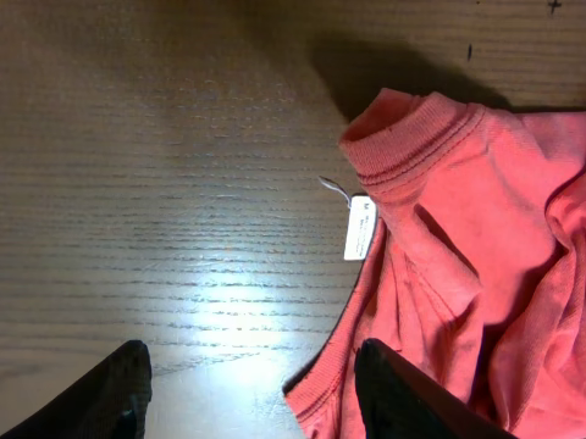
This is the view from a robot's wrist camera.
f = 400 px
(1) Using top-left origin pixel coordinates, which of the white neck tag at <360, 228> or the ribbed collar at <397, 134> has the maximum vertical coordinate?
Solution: the white neck tag
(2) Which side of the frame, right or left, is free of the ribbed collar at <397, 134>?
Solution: left
